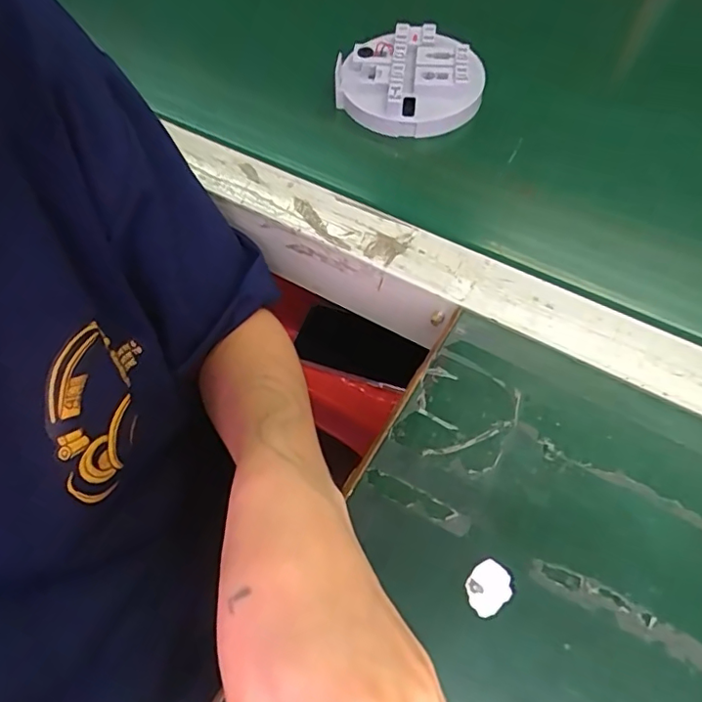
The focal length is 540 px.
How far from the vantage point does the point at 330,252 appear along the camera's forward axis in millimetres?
327

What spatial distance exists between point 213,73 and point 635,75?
586 millimetres

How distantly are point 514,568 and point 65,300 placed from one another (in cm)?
21.9

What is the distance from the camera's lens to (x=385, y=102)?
368 mm

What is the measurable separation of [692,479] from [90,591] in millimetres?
282

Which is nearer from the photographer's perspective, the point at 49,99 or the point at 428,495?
the point at 49,99

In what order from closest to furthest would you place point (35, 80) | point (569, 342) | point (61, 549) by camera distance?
point (35, 80) → point (61, 549) → point (569, 342)

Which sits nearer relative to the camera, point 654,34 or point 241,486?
point 241,486

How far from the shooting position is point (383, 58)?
38.7 cm

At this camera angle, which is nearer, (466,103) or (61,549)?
(61,549)

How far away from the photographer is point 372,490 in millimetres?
249

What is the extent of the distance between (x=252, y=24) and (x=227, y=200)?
0.561 m

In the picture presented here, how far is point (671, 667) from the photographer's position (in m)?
0.211

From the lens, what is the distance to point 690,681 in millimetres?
209

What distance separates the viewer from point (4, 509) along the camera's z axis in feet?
0.679

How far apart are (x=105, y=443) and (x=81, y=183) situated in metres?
0.111

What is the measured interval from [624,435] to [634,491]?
25 millimetres

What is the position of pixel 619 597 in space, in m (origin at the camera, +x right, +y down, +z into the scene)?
(0.111, 0.102, 0.225)

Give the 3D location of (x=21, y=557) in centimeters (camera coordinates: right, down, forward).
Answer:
(-13.2, 8.3, 21.6)

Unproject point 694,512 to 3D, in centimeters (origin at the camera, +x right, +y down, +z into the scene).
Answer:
(15.1, 7.1, 24.0)

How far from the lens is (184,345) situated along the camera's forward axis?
299 millimetres

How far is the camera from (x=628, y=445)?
0.834ft

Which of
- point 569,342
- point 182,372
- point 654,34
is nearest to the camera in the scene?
point 569,342
